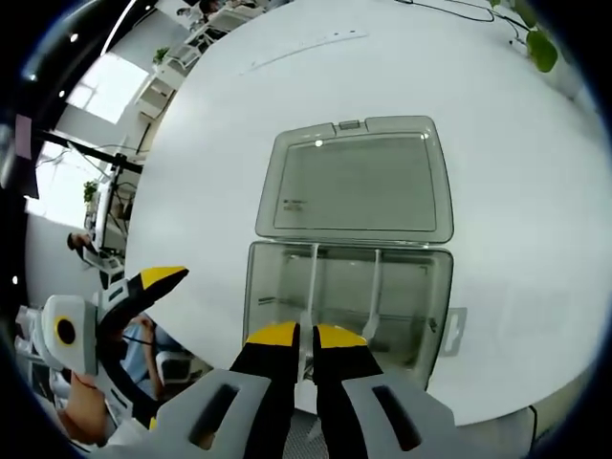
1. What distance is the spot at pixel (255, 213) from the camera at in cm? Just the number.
23.4
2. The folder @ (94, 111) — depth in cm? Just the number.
Not in view
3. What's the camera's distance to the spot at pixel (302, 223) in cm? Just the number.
17.2
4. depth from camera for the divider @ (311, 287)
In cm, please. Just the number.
18.7
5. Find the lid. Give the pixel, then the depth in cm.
(354, 182), 16.4 centimeters
